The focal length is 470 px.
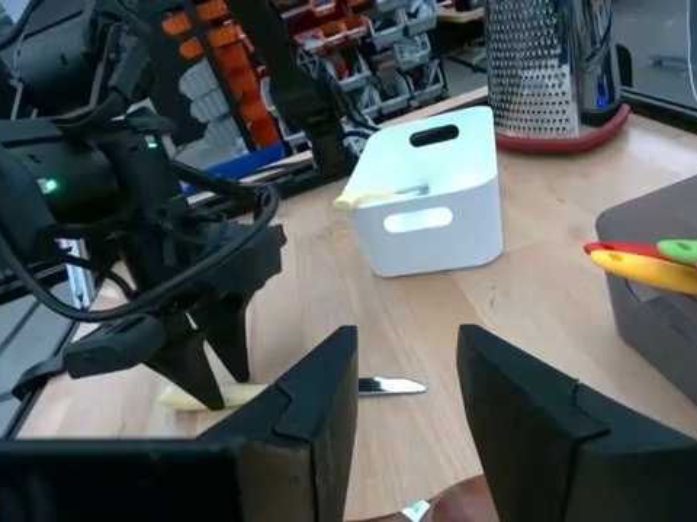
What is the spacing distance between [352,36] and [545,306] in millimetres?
1990

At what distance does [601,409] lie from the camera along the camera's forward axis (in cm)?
6.4

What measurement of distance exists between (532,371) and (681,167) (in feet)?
1.561

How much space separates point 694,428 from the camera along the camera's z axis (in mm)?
243

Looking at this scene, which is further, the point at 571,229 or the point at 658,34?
the point at 658,34

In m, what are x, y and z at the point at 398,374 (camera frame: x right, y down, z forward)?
(0.037, 0.084, 0.344)

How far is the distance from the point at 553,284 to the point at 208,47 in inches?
94.51

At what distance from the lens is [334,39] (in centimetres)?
205.1

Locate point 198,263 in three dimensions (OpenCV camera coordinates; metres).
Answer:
(-0.104, 0.002, 0.329)

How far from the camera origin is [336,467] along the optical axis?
0.243 feet

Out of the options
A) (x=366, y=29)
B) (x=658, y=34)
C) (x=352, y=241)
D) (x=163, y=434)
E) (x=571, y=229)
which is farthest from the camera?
(x=658, y=34)

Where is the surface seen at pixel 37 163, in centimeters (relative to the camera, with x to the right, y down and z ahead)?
(-17.3, -5.5, 26.6)

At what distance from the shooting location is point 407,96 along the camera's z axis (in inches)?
87.23

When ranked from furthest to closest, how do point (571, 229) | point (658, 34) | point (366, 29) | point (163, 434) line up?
point (658, 34)
point (366, 29)
point (571, 229)
point (163, 434)

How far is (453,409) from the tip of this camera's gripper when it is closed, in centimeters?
21.7

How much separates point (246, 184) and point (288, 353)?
1.149 feet

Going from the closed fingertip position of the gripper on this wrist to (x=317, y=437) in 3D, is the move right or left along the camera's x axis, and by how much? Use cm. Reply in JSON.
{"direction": "left", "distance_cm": 1.7}

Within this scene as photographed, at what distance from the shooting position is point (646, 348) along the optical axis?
27.8 centimetres

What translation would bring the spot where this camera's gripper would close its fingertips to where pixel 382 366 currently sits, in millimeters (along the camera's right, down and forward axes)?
(13, 61, 248)

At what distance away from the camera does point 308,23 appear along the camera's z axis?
206.4cm

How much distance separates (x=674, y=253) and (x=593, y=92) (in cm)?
36.8

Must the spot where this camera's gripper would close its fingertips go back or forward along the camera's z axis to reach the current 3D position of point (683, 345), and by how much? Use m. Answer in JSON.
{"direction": "forward", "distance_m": 0.130}

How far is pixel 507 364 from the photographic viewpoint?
8.1cm

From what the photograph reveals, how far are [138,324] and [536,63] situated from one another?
1.529 feet

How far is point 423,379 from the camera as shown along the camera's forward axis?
13.13 inches

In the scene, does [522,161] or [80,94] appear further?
[522,161]
